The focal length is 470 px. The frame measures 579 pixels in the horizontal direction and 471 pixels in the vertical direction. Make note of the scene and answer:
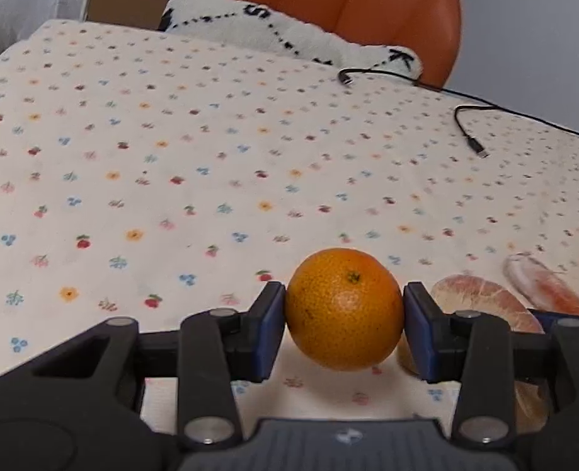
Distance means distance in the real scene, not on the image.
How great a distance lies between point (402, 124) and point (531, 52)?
1.139m

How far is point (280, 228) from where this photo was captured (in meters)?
0.257

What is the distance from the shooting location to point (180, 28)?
2.370ft

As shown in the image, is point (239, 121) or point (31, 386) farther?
point (239, 121)

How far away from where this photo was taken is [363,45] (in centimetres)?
84.7

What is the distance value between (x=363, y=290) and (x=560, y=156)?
1.620 feet

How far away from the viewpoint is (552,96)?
3.830 ft

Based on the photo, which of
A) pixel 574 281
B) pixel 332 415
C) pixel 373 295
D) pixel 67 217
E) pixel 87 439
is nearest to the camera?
pixel 87 439

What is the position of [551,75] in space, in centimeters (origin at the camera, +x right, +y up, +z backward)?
(76.6, 46.0, -116.8)

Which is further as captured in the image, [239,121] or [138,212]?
[239,121]

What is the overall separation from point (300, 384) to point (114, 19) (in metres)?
1.522

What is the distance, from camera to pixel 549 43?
117.2 cm

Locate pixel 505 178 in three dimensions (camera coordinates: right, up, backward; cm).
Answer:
(19.7, 5.0, -39.6)

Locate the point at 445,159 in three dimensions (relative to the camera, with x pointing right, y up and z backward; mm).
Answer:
(135, 66, -391)

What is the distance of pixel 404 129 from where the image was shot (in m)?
0.413

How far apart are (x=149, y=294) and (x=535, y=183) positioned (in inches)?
14.73

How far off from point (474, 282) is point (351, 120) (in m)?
0.208

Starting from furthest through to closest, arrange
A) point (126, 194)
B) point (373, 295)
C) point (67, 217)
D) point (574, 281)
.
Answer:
1. point (574, 281)
2. point (126, 194)
3. point (67, 217)
4. point (373, 295)

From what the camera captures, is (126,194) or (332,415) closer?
(332,415)

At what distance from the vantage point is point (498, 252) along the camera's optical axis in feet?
0.985

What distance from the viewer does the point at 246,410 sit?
6.71 inches

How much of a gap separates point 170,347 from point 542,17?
4.977 ft

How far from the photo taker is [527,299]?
267mm
